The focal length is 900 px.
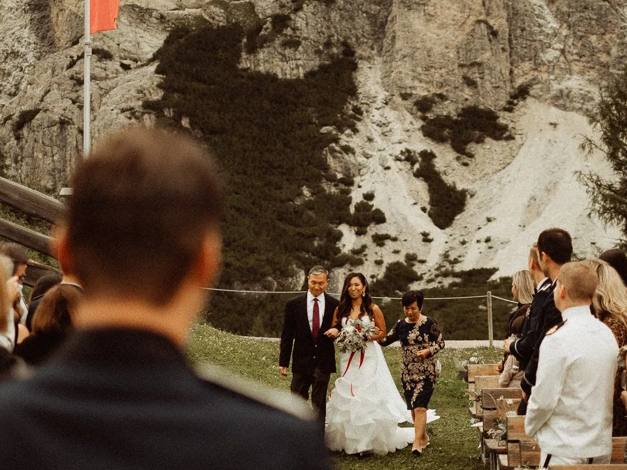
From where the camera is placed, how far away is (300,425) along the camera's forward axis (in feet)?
4.06

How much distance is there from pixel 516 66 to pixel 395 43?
29.4 ft

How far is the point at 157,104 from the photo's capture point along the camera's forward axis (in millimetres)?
62391

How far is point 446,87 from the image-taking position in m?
64.4

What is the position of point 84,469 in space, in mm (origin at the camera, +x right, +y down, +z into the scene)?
(-298, 307, 1160)

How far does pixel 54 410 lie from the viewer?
1184mm

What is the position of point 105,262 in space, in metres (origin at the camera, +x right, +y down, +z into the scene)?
(-0.30, 0.04, 1.29)

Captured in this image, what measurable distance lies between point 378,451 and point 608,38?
60.8 metres

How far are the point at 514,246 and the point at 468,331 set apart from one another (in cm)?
1054

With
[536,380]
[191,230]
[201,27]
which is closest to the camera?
[191,230]

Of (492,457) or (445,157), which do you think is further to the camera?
(445,157)

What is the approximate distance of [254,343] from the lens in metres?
22.6

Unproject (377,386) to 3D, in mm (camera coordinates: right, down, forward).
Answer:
(838, 1981, 11688)

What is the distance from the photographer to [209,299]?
139 ft

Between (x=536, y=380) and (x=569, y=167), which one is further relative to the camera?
(x=569, y=167)

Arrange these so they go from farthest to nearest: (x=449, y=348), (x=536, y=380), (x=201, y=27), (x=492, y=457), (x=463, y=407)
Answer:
1. (x=201, y=27)
2. (x=449, y=348)
3. (x=463, y=407)
4. (x=492, y=457)
5. (x=536, y=380)

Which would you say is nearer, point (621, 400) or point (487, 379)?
point (621, 400)

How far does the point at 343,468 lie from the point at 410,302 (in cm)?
229

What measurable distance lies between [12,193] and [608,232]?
4927 cm

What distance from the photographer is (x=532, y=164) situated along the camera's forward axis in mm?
59636

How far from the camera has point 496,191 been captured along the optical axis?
2322 inches

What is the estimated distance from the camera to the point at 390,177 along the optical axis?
5953cm

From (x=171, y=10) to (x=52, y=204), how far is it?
213 feet
